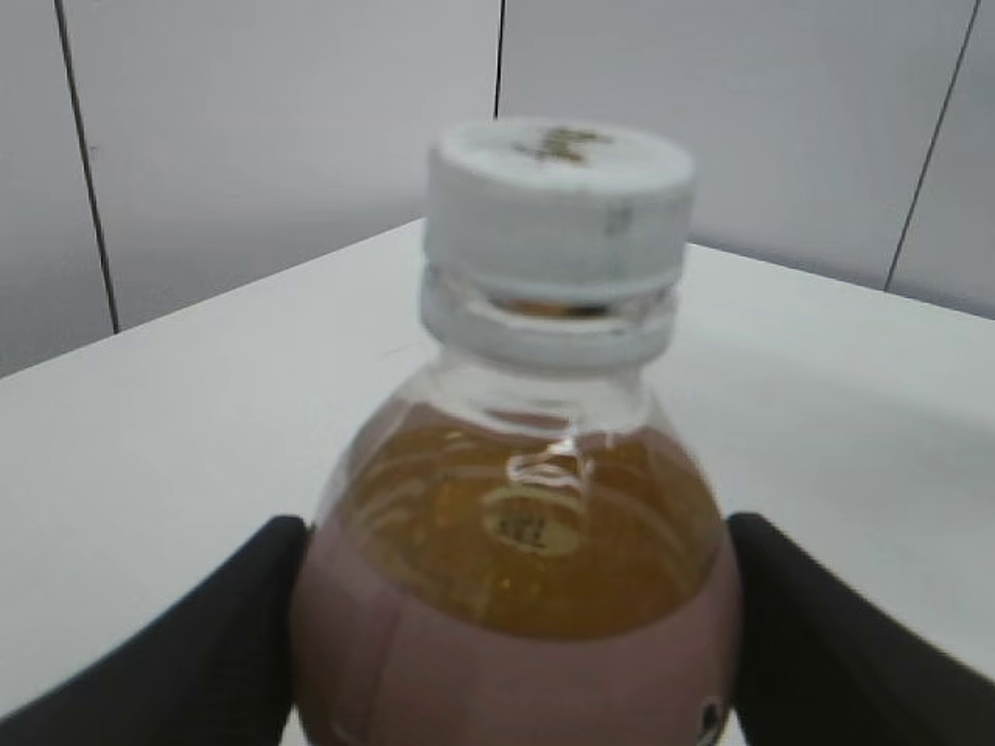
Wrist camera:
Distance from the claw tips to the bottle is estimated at 27 millimetres.
